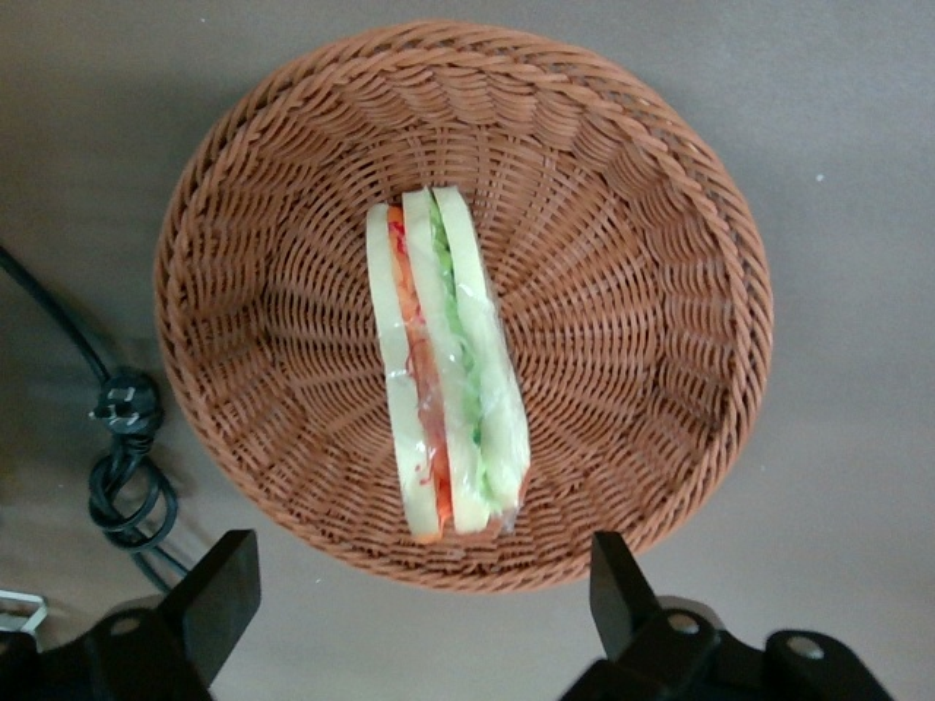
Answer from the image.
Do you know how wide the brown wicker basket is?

around 0.280 m

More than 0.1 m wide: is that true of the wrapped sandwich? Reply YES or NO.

NO

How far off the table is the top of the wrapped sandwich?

around 0.120 m

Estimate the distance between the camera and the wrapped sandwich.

around 0.231 m

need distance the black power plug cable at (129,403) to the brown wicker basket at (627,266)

around 0.298 m

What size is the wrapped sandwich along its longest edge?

around 0.150 m

